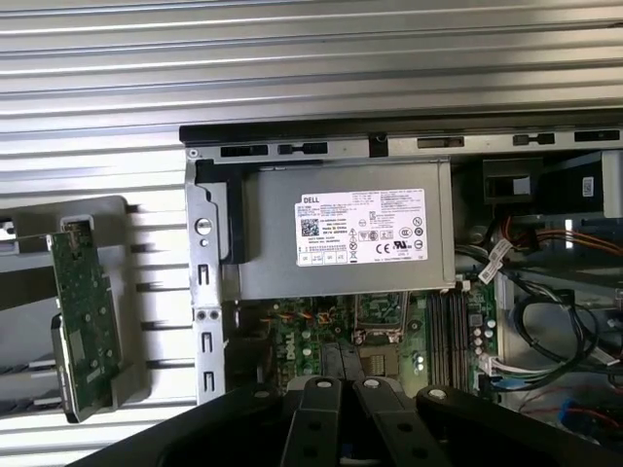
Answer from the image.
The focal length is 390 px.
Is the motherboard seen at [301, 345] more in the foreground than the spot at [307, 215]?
no

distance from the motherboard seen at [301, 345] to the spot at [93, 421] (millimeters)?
roughly 227 mm

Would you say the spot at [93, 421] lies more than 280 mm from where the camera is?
yes

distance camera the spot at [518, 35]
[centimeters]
roughly 37.4 cm

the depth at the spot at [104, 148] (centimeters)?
roughly 38.2 cm

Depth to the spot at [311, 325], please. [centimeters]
roughly 36.8 cm

